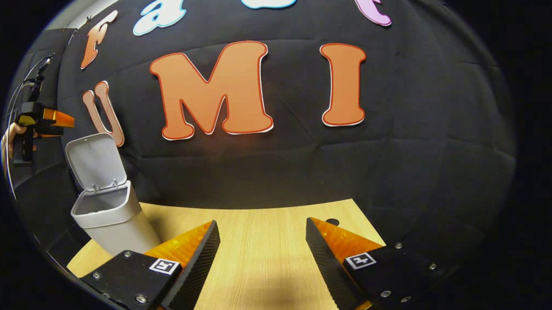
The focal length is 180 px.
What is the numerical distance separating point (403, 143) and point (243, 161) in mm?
706

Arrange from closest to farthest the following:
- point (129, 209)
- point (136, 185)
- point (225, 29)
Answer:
point (129, 209) → point (225, 29) → point (136, 185)

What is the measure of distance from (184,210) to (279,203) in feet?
1.465

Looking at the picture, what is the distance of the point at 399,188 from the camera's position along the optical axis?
2.464 feet

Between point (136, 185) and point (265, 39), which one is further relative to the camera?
point (136, 185)

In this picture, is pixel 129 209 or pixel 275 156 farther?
pixel 275 156

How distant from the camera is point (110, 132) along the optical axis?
473 mm

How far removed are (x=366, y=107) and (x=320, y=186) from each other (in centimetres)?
39.5

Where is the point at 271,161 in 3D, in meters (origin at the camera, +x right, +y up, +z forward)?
(-0.014, -0.028, 0.620)

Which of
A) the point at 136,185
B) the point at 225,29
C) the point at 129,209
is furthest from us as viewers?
the point at 136,185

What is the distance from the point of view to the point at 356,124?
0.590m

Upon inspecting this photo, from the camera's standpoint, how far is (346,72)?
1.642 ft

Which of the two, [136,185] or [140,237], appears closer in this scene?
[140,237]

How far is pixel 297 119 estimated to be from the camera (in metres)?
0.562

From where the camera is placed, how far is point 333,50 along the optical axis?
465 millimetres

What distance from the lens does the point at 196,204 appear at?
69.2 cm

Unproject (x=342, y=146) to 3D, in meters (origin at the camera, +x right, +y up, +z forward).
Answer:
(0.251, 0.033, 0.627)

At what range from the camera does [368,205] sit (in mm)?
795

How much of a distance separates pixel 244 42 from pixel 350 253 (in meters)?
0.580

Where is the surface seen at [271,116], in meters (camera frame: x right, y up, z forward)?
(-0.013, 0.138, 0.547)

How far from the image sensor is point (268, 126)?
0.553 m

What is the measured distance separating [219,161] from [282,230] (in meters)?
0.384

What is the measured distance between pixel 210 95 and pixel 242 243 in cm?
58.3
